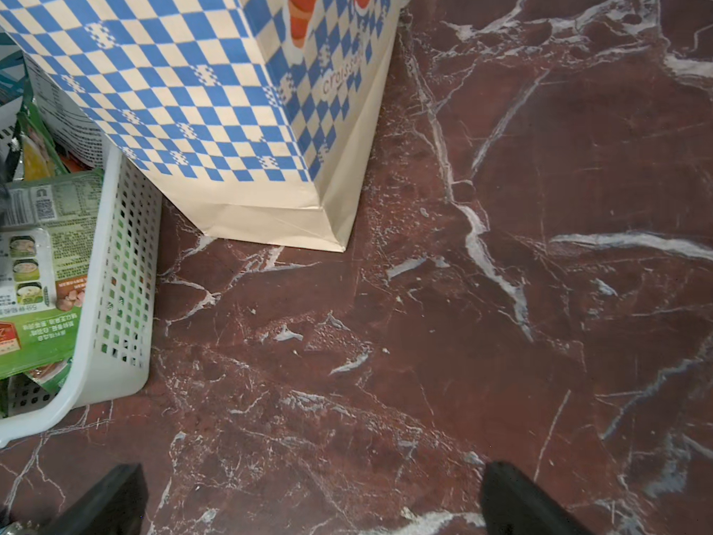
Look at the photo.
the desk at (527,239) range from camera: 29.6 centimeters
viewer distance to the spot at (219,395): 29.7 centimeters
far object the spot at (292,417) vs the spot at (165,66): the spot at (292,417)
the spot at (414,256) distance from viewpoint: 30.9 centimeters
